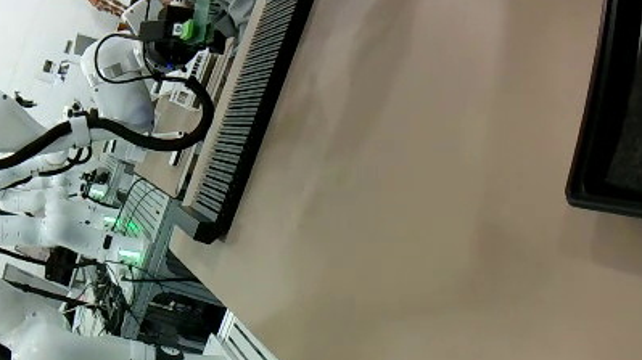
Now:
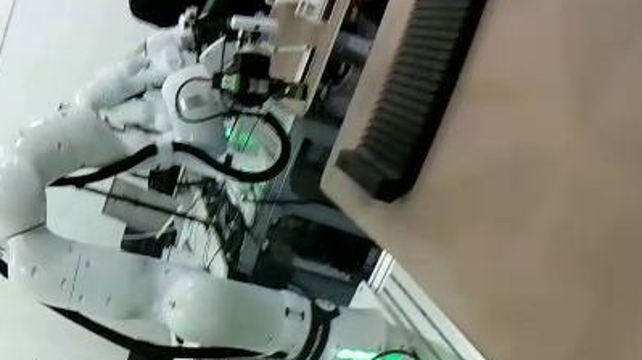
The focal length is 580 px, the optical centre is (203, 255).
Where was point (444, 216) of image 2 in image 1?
[249, 247]
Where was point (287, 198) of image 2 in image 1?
[164, 276]
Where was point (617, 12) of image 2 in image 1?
[377, 42]
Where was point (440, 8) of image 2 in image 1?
[256, 72]
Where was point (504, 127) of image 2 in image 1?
[293, 161]
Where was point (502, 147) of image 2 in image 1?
[291, 177]
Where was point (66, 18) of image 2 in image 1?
out of view
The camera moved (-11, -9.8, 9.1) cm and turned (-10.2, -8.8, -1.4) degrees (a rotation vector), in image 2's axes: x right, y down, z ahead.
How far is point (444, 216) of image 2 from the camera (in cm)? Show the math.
Match in image 1: (249, 247)
Lens distortion: too large to triangulate
Depth ≈ 66.0 cm
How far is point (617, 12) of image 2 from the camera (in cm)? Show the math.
Match in image 1: (377, 42)
Lens distortion: too large to triangulate
Depth ≈ 42.0 cm
